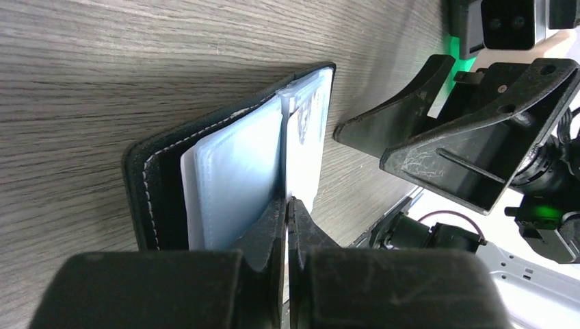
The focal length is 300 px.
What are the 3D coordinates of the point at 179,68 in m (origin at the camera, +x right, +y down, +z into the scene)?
(-0.041, -0.037, 0.110)

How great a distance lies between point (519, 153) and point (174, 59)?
0.195 metres

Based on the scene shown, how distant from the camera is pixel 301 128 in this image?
5.82 inches

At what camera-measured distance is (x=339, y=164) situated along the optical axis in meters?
0.266

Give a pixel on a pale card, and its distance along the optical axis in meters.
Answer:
(308,144), 0.163 meters

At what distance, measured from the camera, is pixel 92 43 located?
85 mm

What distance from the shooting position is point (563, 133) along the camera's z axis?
231 mm

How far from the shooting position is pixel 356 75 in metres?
0.225

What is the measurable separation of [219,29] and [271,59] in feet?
0.116

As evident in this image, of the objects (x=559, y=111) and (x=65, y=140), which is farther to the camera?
(x=559, y=111)

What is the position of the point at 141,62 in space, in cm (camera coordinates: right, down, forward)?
(-5.0, -3.5, 9.8)

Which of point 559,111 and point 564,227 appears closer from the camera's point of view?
point 559,111

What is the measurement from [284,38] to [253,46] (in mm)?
21

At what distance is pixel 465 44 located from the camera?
13.93 inches

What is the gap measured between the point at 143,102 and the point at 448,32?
0.410m

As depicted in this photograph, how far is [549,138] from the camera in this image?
22.9 centimetres

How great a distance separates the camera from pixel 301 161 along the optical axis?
0.509ft

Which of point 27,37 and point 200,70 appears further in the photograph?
point 200,70
